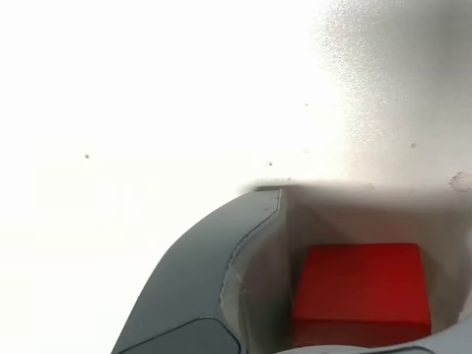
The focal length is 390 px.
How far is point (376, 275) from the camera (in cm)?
12.4
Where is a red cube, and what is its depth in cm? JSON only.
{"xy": [361, 294], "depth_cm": 11.9}
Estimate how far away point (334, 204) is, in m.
0.134
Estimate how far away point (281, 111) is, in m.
0.121
